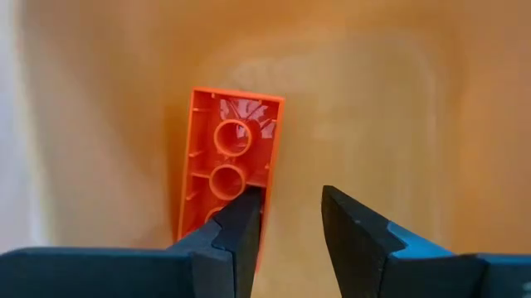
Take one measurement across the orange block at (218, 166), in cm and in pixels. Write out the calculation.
True size ≈ 3.3 cm
Edges: (186, 163), (271, 171)
Apparent size = √((271 − 186)² + (171 − 163)²) = 85 px
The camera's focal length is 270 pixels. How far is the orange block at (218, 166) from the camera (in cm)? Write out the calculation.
Distance from the camera = focal length × true size ÷ apparent size = 270 × 3.3 ÷ 85 = 10.5 cm
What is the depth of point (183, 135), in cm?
14.0
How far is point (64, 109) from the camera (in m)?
0.142
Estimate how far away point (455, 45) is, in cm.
12.8
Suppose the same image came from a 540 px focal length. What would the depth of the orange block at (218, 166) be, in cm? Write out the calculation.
Distance from the camera = focal length × true size ÷ apparent size = 540 × 3.3 ÷ 85 = 21.0 cm
